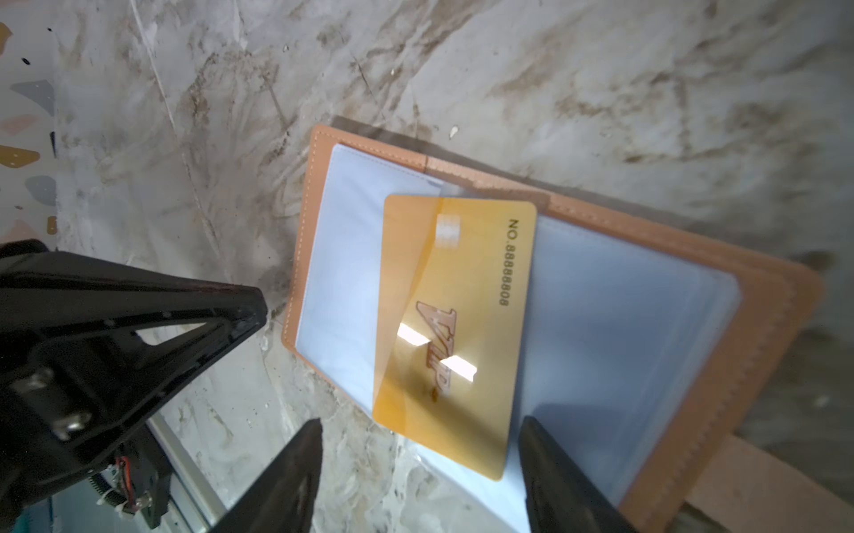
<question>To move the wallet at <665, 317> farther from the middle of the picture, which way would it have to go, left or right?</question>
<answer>right</answer>
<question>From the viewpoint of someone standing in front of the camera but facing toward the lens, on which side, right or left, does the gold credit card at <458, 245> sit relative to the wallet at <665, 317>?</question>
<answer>right</answer>
